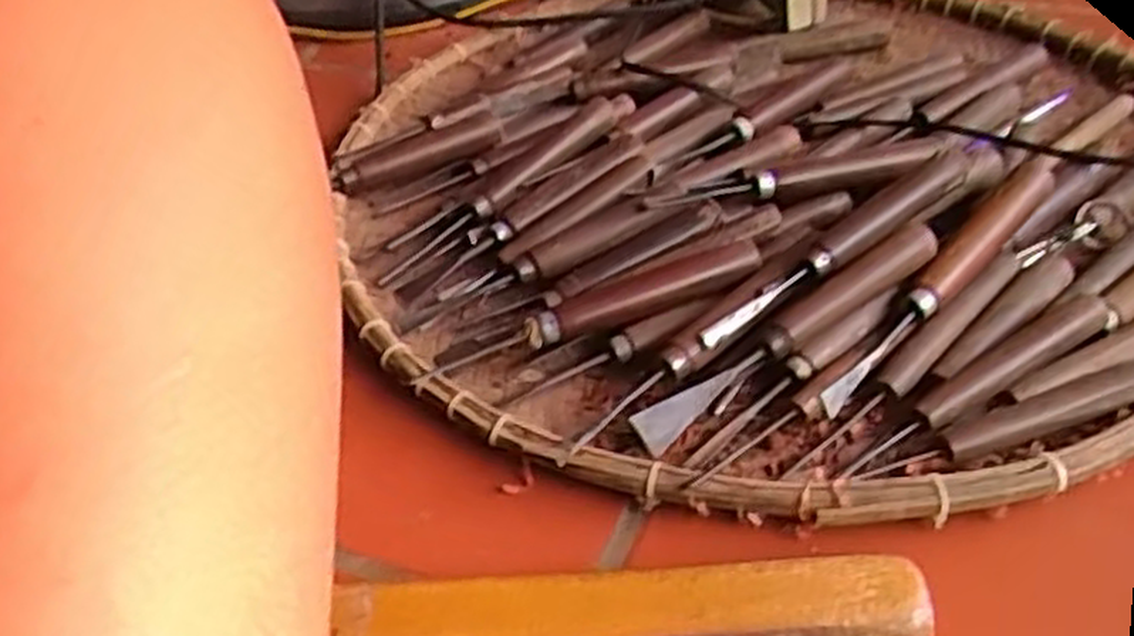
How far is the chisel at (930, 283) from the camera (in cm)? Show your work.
Endpoints: (1048, 160), (826, 416)
Real size ≈ 16.8 cm
Size in the image = √((1048 - 826)² + (416 - 160)²) = 339 px
Focal length ≈ 1060 px
Distance = focal length × real size / size in the image = 1060 × 16.8 / 339 = 52.5 cm
